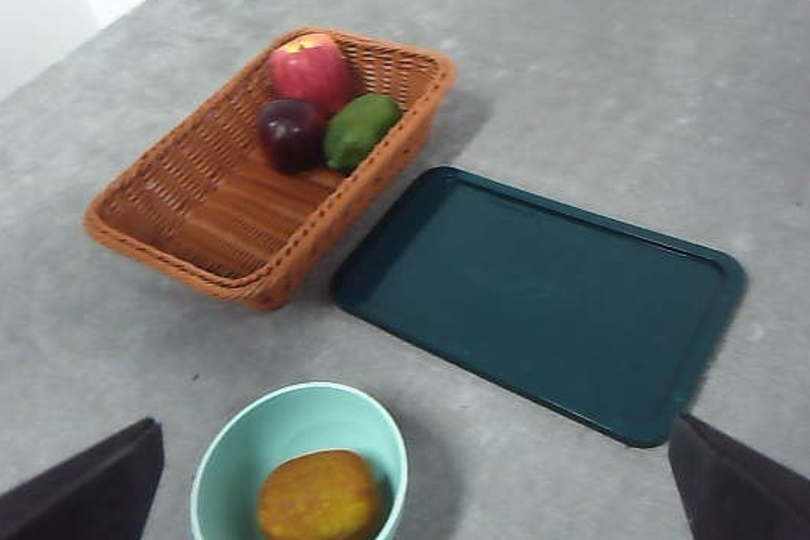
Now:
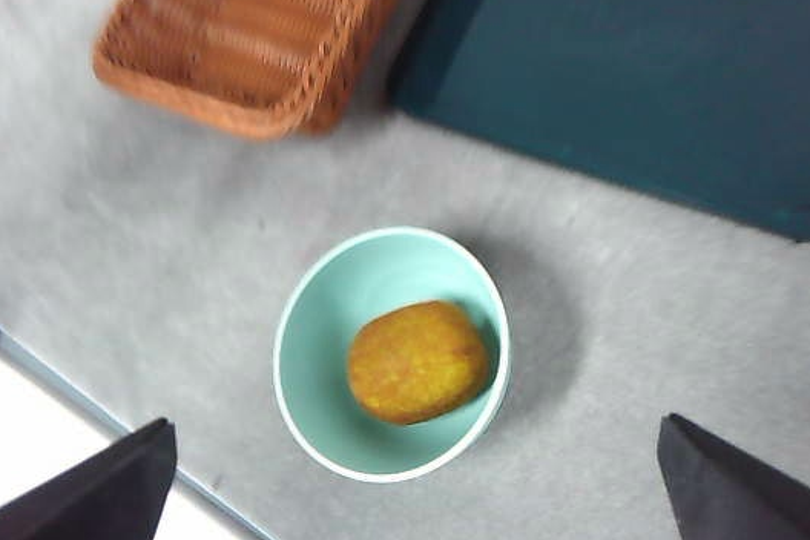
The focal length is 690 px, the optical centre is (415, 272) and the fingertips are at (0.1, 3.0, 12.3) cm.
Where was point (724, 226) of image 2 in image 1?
[578, 427]
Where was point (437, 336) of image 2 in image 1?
[345, 477]
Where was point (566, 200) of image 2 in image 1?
[462, 391]
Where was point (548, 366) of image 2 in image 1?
[430, 526]
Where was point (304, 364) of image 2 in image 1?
[216, 497]
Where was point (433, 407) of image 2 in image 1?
out of view
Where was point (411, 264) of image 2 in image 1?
[332, 417]
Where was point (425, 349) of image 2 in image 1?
[333, 486]
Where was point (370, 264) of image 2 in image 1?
[296, 413]
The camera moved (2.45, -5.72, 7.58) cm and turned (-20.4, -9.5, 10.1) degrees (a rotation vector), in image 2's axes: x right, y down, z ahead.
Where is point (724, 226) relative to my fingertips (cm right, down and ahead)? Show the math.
In image 1: (578, 427)
Lens distortion: small
Without the rotation = (578, 427) rotated by (20.4, 9.5, -10.1) degrees = (708, 137)
Disparity in y = 137 - 226 = -89 px
Pixels from centre = 137 - 272 = -135 px
Depth = (focal length · move down - pixels from centre · move ahead) / disparity = (690 · (-5.72) - (-135) · 7.58) / (-89) = (-3946.8 - (-1023.3)) / (-89) = -2923.5 / (-89) = 32.8 cm
Right of the camera = (x - centre x) · depth / focal length = (724 - 415) · 32.8 / 690 = 14.7 cm
Down from the camera = (y - centre y) · depth / focal length = (226 - 272) · 32.8 / 690 = -2.2 cm
Offset = (right, down, depth) - fingertips = (14.7, -2.2, 32.8) - (0.1, 3.0, 12.3) = (14.6, -5.2, 20.5) cm
Between the fingers? no
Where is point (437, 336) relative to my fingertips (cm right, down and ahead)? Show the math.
In image 1: (345, 477)
Lens distortion: small
Without the rotation = (345, 477) rotated by (20.4, 9.5, -10.1) degrees = (475, 225)
Disparity in y = 225 - 336 = -111 px
Pixels from centre = 225 - 272 = -47 px
Depth = (focal length · move down - pixels from centre · move ahead) / disparity = (690 · (-5.72) - (-47) · 7.58) / (-111) = (-3946.8 - (-356.26)) / (-111) = -3590.54 / (-111) = 32.3 cm
Right of the camera = (x - centre x) · depth / focal length = (437 - 415) · 32.3 / 690 = 1.0 cm
Down from the camera = (y - centre y) · depth / focal length = (336 - 272) · 32.3 / 690 = 3.0 cm
Offset = (right, down, depth) - fingertips = (1.0, 3.0, 32.3) - (0.1, 3.0, 12.3) = (0.9, 0.0, 20.0) cm
Between the fingers? no
